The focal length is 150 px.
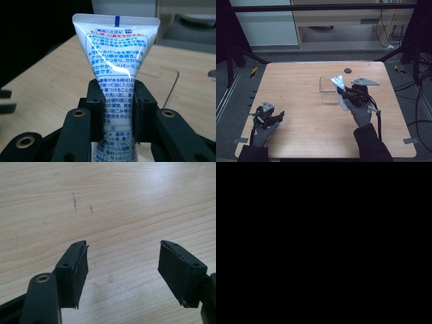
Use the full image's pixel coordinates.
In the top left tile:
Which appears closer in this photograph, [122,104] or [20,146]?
[20,146]

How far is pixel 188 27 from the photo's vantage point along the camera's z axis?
63.37 inches

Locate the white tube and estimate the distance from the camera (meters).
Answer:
[115, 55], 0.091 meters

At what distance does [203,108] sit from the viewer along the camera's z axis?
301 mm

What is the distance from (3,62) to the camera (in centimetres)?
105.1

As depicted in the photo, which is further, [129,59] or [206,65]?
[206,65]

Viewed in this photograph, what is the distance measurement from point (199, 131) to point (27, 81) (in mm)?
484

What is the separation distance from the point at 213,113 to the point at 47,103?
0.379 m

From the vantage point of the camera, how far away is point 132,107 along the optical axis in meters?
0.088

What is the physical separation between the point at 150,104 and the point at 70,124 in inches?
1.55

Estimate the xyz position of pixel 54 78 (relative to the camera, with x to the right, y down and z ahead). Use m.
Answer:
(-0.170, -0.008, 0.457)

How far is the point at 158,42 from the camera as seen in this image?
1494 millimetres

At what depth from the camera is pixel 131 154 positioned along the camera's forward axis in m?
0.086

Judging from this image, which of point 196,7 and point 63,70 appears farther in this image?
point 196,7

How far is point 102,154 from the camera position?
0.085m

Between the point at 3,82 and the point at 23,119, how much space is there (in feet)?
3.126

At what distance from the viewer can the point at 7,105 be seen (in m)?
0.302

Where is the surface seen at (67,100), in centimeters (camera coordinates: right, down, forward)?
(-10.8, 5.0, 38.2)
